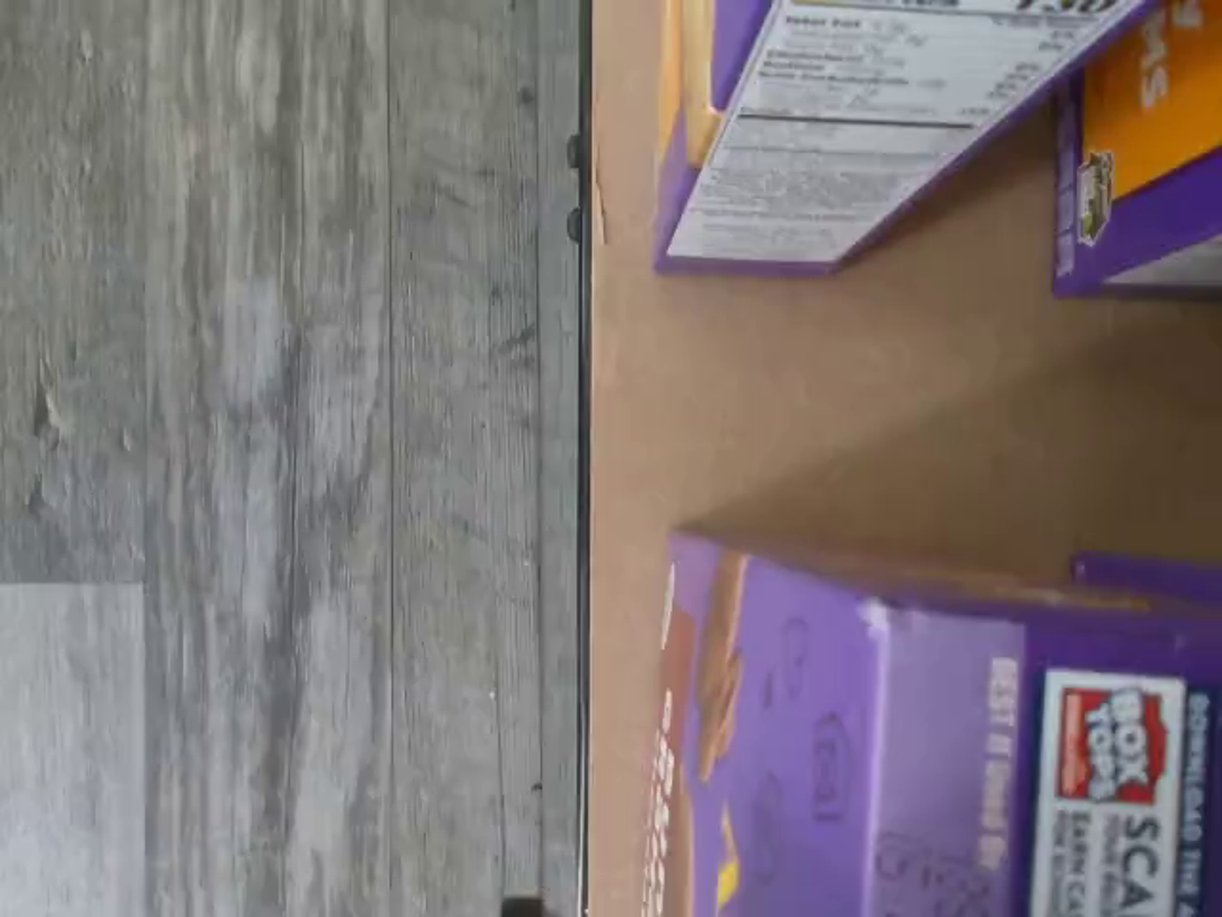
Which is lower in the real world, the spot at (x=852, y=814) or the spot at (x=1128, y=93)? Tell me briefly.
It's the spot at (x=1128, y=93).
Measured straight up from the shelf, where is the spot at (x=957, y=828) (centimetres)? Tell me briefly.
Its height is 20.1cm.
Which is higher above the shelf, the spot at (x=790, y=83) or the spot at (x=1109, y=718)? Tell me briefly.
The spot at (x=1109, y=718) is higher.
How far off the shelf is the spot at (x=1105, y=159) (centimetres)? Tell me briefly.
It's 3.0cm up.
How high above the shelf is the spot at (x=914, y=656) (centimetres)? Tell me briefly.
It's 20.1cm up.
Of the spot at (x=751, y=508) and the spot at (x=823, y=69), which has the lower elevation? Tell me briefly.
The spot at (x=751, y=508) is lower.
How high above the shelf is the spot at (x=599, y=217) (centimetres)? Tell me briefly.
It's 0.0cm up.
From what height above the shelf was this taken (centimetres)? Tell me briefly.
It's 30.3cm up.
